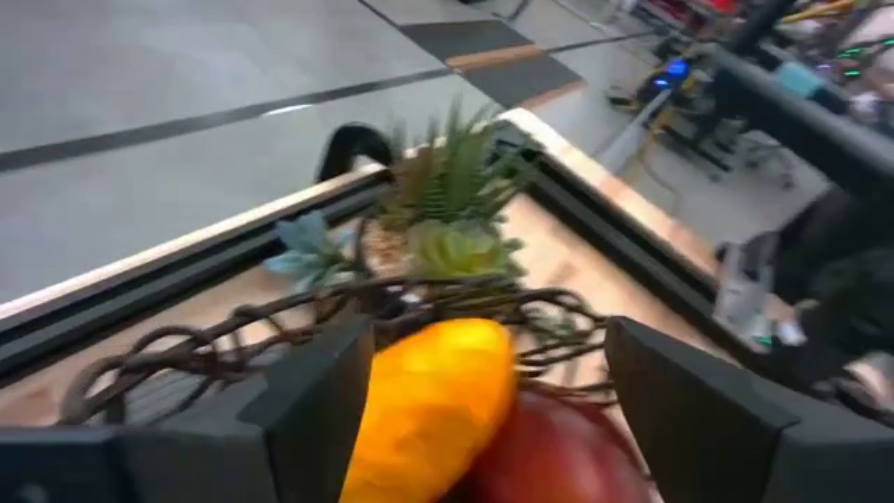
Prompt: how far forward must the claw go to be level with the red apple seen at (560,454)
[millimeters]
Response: 39 mm.

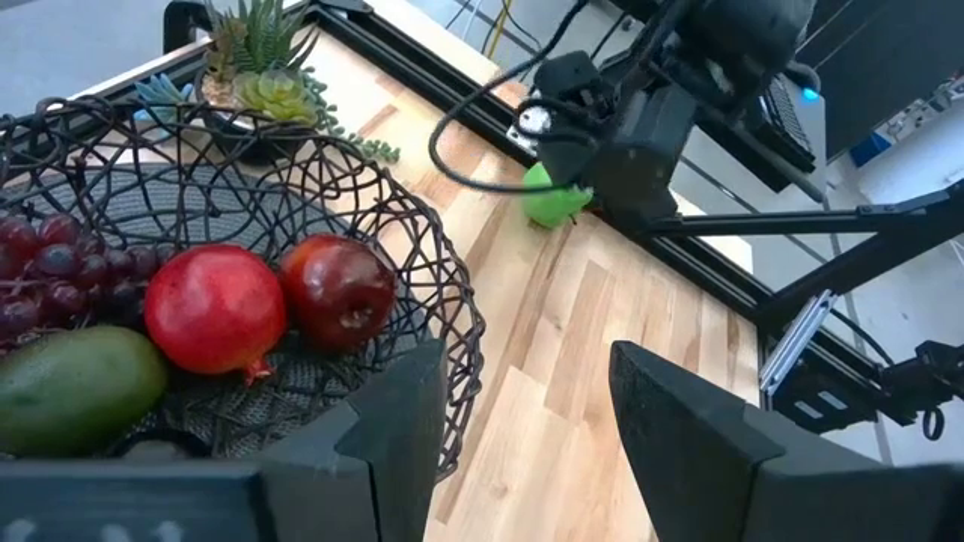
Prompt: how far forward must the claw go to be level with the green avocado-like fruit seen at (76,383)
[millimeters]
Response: 118 mm.

